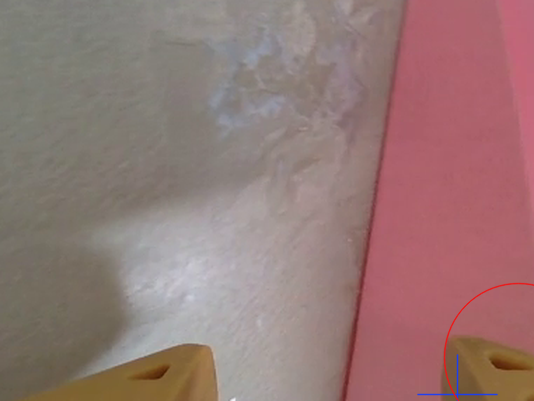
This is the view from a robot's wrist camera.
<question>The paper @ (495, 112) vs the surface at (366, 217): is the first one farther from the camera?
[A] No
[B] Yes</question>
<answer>[A] No</answer>
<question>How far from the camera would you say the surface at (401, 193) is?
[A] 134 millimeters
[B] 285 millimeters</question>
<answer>[A] 134 millimeters</answer>
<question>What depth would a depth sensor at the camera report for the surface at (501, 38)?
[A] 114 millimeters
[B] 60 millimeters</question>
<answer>[A] 114 millimeters</answer>
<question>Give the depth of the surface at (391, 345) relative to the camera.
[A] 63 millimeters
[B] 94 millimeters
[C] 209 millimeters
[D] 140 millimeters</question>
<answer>[D] 140 millimeters</answer>
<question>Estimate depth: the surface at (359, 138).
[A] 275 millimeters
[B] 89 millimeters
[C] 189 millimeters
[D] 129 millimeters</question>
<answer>[D] 129 millimeters</answer>
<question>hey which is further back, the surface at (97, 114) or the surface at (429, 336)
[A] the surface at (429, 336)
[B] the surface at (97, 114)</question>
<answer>[A] the surface at (429, 336)</answer>
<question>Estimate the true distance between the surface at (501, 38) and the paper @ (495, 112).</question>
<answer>17 millimeters</answer>
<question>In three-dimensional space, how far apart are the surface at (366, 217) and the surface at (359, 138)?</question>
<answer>23 millimeters</answer>
